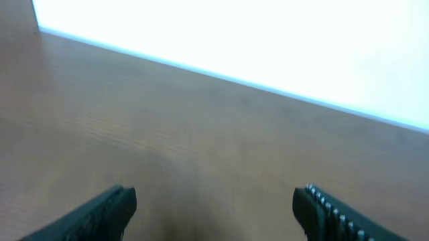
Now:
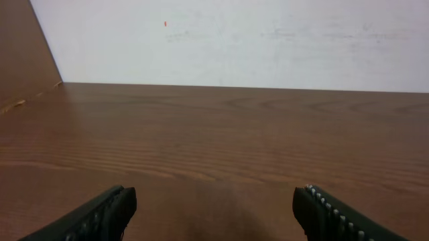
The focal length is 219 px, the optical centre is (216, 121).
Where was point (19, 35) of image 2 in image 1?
out of view
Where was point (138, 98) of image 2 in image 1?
[121, 67]
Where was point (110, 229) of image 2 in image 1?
on the gripper
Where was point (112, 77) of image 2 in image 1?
[96, 39]
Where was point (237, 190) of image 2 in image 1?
[205, 176]
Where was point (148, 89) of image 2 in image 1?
[133, 59]
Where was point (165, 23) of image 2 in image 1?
out of view
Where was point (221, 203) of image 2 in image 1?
[189, 185]
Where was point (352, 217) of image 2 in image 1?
on the gripper
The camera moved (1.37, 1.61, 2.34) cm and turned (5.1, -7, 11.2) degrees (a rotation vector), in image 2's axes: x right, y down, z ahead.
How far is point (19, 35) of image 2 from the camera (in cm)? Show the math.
Match in image 1: out of view, so can't triangulate
Depth ≈ 54.5 cm
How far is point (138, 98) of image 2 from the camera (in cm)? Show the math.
Match in image 1: (121, 67)
Lens distortion: small
Corrected for the turn = (121, 67) rotated by (-5.1, 7, -11.2) degrees = (146, 105)
Parallax in x = 146 - 138 = 8 px, too small to triangulate
Depth ≈ 56.3 cm
